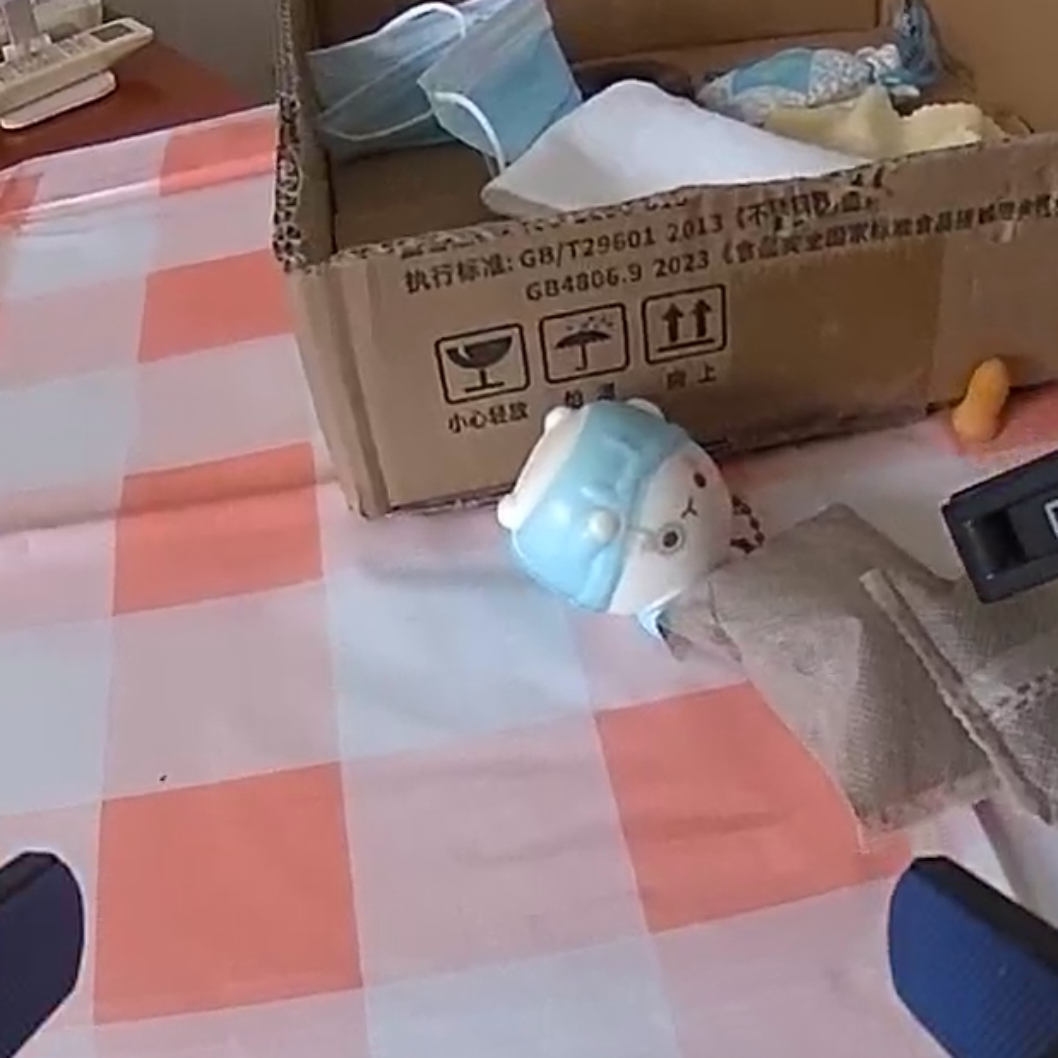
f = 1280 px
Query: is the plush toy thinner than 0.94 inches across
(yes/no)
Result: no
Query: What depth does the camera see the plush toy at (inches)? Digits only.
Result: 10.4
